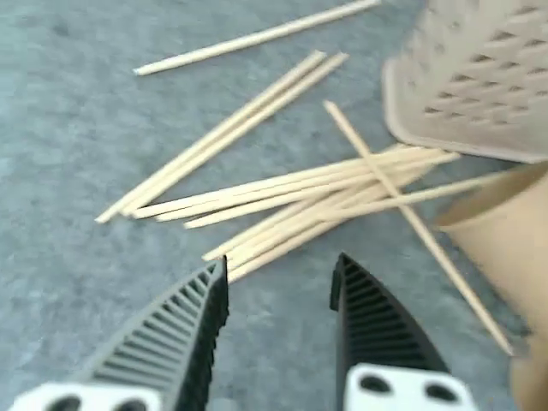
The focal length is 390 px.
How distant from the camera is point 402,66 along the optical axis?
0.25 m

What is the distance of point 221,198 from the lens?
0.750 feet

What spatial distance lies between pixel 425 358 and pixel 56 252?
205 millimetres

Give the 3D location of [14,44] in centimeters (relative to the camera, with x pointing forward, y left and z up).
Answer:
(24.2, 16.3, 10.3)

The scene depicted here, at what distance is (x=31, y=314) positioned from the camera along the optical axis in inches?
8.26

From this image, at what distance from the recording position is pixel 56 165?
228 millimetres

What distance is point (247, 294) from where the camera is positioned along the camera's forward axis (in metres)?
0.22

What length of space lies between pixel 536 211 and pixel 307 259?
0.12m

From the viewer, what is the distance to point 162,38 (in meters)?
0.25

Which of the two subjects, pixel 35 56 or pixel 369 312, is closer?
pixel 369 312

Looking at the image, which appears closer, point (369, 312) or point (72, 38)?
point (369, 312)

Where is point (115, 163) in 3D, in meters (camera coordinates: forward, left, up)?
(0.231, 0.095, 0.027)

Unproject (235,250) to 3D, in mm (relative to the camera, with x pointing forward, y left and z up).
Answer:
(222, 22, -24)

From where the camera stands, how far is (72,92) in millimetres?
238

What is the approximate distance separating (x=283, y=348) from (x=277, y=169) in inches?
4.12

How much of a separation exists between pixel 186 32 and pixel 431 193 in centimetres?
19.0

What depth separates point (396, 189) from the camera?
0.800 feet

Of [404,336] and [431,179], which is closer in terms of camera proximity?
[404,336]

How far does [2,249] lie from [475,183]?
0.28 meters

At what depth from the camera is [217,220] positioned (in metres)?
0.23

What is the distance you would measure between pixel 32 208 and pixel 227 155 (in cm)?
11.5
